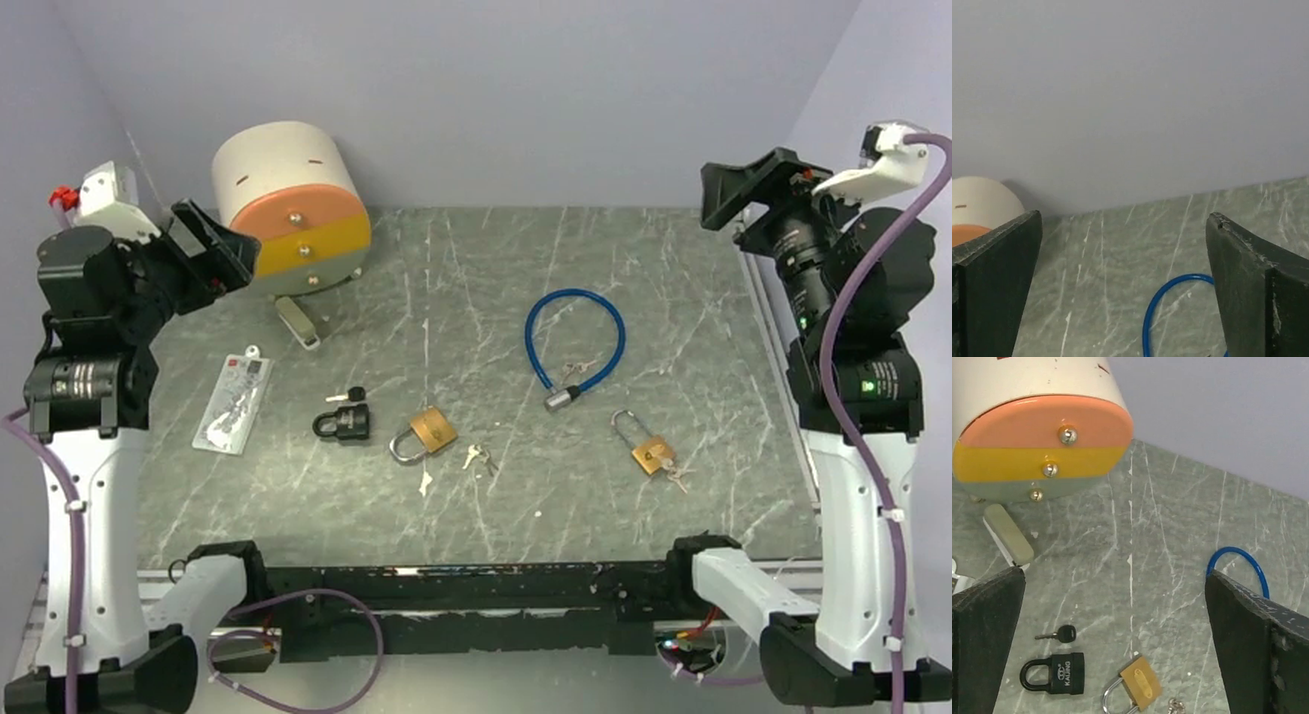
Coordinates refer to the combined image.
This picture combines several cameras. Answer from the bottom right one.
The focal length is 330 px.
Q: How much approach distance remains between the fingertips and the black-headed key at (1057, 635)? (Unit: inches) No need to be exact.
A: 4 inches
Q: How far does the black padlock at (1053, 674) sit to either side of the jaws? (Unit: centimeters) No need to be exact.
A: left: 10 centimeters
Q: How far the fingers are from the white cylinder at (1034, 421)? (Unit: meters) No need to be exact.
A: 0.26 meters
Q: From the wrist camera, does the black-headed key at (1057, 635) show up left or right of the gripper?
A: left
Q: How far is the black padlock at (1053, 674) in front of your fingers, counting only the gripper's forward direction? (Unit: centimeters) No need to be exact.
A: 5 centimeters
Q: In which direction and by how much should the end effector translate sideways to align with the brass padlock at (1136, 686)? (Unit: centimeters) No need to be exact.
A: right: 2 centimeters
